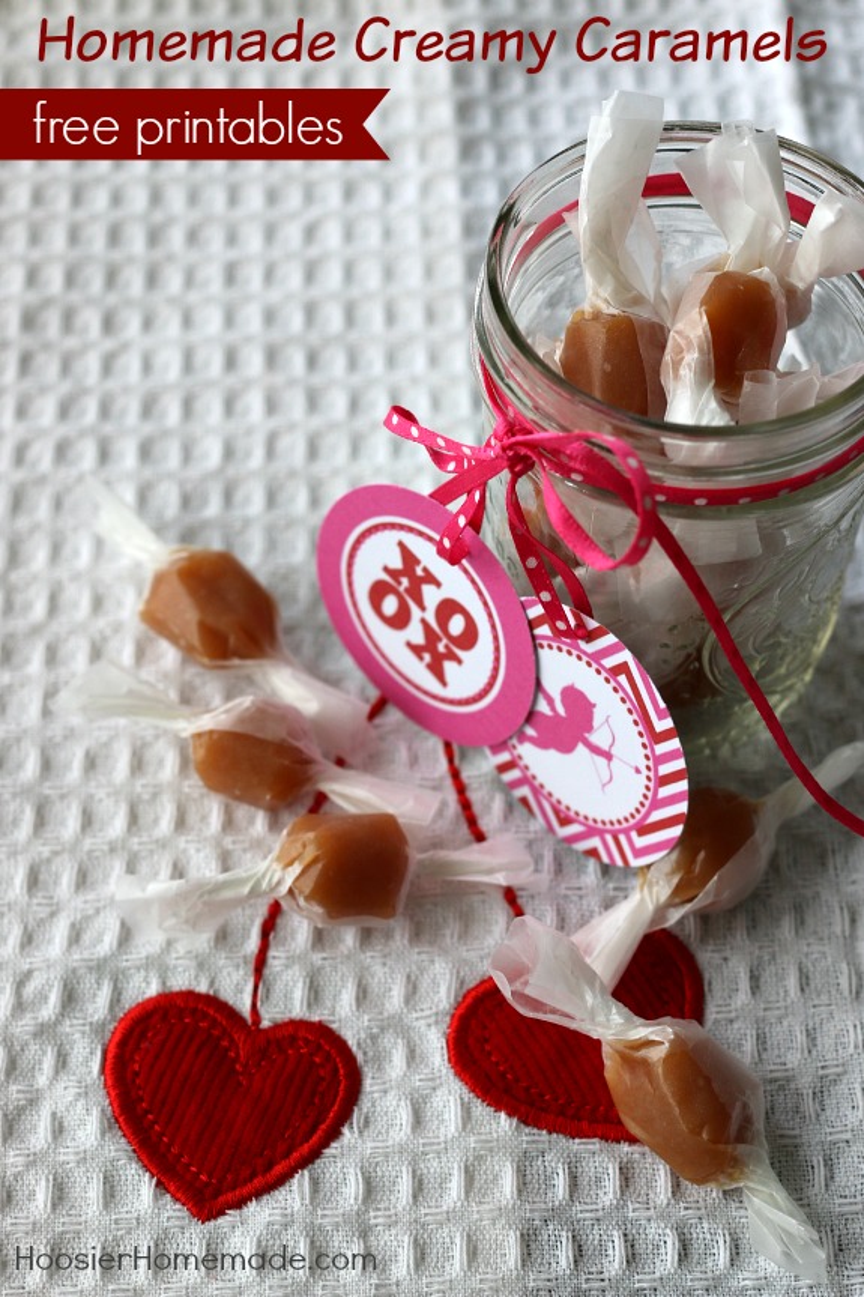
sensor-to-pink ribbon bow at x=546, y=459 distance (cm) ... 35.8
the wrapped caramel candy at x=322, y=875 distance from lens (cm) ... 39.7
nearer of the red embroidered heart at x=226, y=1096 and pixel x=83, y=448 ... red embroidered heart at x=226, y=1096
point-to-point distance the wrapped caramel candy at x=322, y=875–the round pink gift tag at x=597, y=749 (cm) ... 5.6
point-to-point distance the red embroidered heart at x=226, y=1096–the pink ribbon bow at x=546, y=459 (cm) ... 13.2
